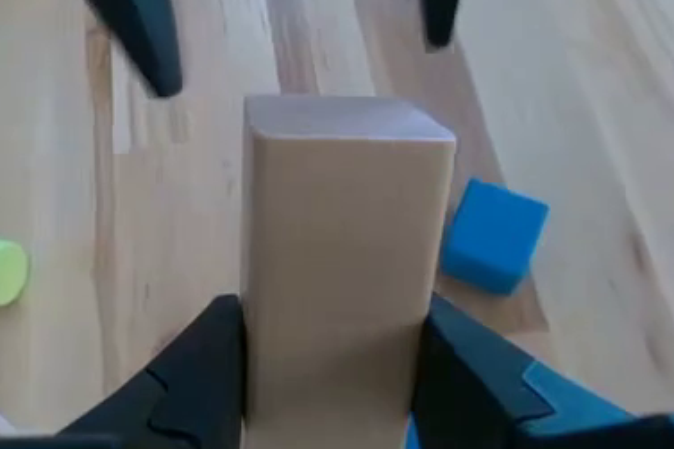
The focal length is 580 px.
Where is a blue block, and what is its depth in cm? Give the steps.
Pixel: (494, 233)
Edges: (473, 287), (511, 190)
Size in the image = √((511 − 473)² + (287 − 190)²) = 104 px
Physical size ≈ 4.0 cm
Distance = focal length × physical size ÷ size in the image = 580 × 4.0 ÷ 104 = 22.3 cm
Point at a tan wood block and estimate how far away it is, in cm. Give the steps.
Pixel: (342, 271)
Edges: (242, 283), (431, 287)
Size in the image = √((431 − 242)² + (287 − 283)²) = 189 px
Physical size ≈ 2.9 cm
Distance = focal length × physical size ÷ size in the image = 580 × 2.9 ÷ 189 = 8.9 cm
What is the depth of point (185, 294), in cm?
25.7
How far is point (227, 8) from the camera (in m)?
0.312
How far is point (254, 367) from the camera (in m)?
0.094
